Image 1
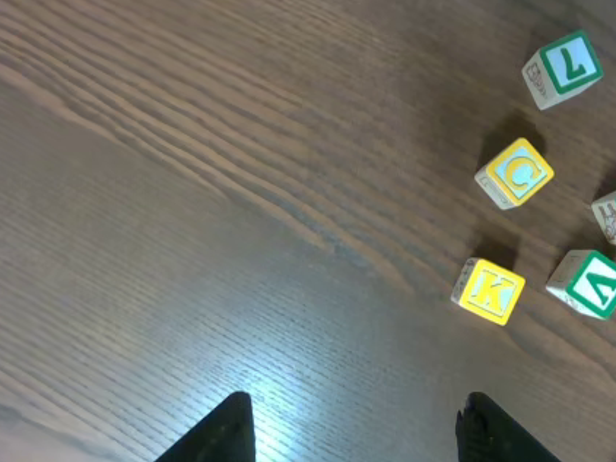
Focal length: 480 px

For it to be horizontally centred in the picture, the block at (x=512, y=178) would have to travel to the left.
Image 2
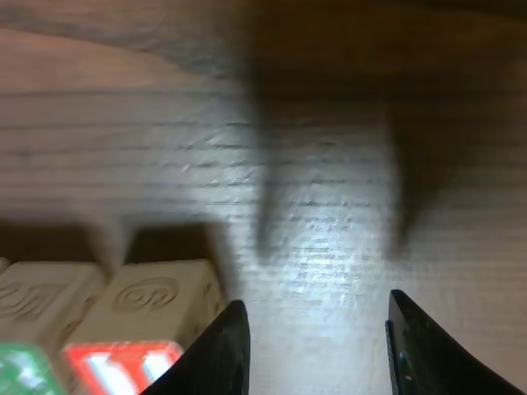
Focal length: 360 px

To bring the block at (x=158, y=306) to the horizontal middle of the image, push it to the right.
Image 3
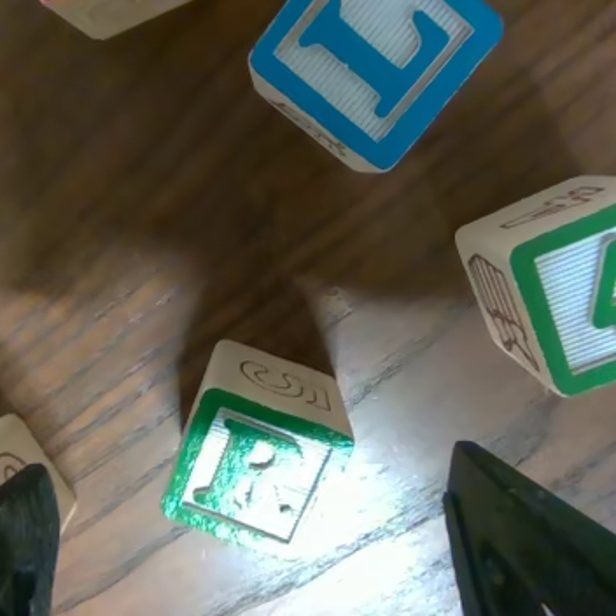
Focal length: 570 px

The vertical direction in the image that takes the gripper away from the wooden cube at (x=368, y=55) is down.
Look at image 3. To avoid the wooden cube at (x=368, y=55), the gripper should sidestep left.
